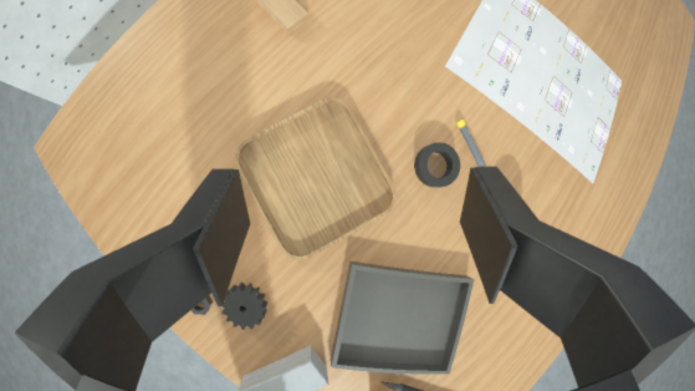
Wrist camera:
### tcp to the pen near (470, 143) along the approach axis, how far
28.1 cm

### Exercise: find the lateral displacement from the fingertips to the pen near (470, 143).
Right: 14.4 cm

### For the next grasp on the nut, shift left or shift right?
Left

### Give the fingertip-relative position of the tray near (399, 320), gripper frame.
Right: 5.4 cm, down: 29.9 cm and forward: 15.4 cm

### I want to know how far the roll of tape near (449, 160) is from the camera.
39.4 cm

